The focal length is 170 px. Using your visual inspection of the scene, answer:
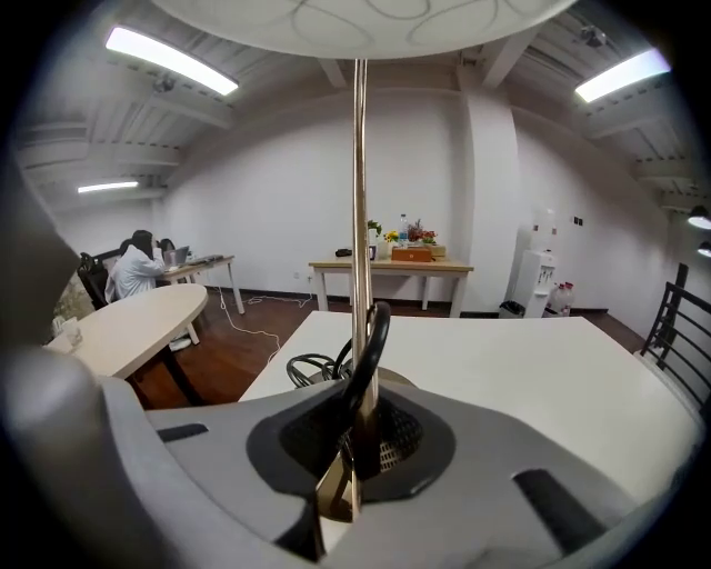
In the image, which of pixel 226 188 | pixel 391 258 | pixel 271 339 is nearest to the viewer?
pixel 391 258

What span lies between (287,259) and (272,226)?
0.510 metres

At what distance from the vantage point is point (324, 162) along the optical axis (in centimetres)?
169.4

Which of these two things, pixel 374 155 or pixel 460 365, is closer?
pixel 460 365

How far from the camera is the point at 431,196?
1642 mm

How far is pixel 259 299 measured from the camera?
244.3 cm

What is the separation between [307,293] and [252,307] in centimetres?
83.5

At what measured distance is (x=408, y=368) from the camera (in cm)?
22.5

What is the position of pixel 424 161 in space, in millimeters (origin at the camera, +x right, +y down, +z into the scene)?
(735, -1401, 1513)

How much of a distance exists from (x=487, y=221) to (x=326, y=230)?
181.5 centimetres

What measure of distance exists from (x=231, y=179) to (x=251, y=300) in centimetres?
192.8

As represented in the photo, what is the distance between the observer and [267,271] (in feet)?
7.831

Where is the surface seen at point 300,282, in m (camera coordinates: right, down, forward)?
(-0.824, -0.091, 2.337)

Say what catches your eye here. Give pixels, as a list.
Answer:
- trailing cord (311, 368)

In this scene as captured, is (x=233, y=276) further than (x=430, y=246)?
Yes

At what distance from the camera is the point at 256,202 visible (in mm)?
2015

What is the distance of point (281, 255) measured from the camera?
2.237 m

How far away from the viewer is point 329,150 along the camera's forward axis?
163.0 cm
